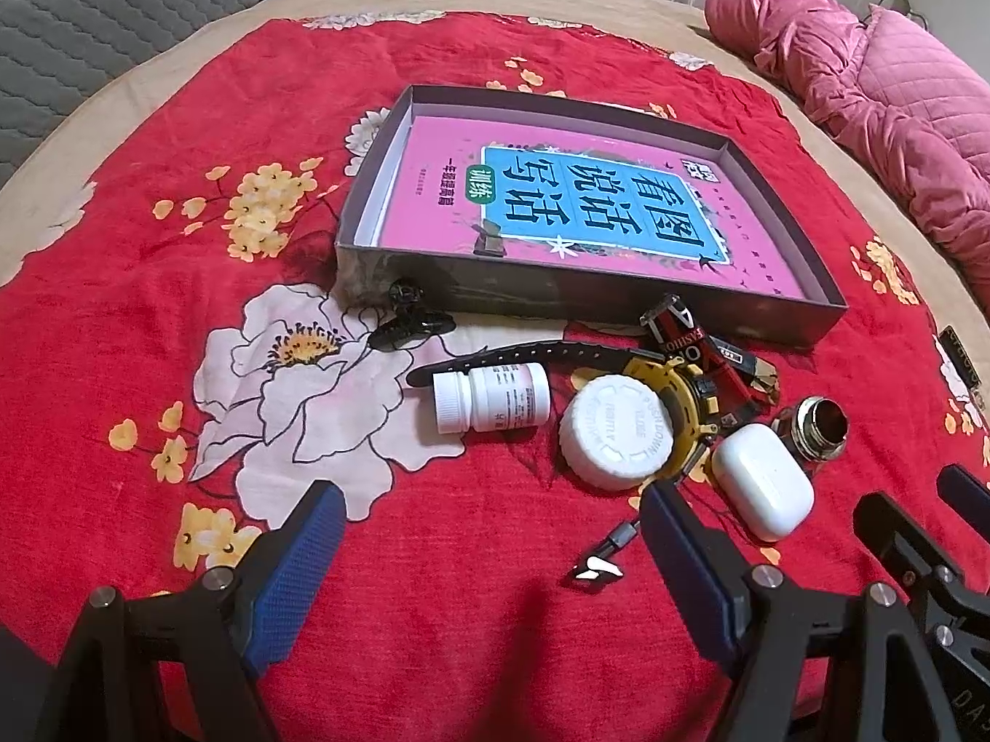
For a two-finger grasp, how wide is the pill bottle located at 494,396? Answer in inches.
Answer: 1.0
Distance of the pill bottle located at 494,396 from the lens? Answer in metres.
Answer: 0.177
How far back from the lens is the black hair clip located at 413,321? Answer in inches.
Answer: 8.2
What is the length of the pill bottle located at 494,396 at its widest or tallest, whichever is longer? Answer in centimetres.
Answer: 4.6
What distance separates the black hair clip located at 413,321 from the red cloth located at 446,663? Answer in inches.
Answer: 5.8
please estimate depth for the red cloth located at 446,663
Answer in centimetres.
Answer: 13.0
